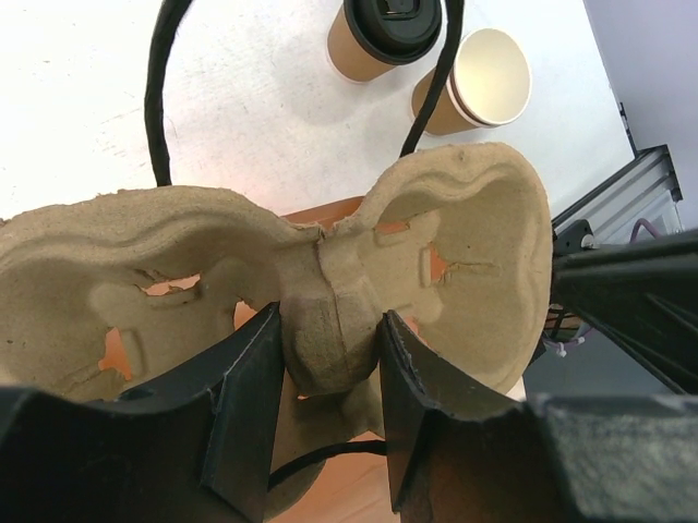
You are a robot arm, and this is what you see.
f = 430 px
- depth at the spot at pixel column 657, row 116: 0.62 meters
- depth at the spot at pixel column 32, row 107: 0.34 meters
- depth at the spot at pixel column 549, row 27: 0.55 meters
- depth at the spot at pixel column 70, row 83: 0.35 meters
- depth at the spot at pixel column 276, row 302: 0.14 meters
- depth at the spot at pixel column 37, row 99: 0.34 meters
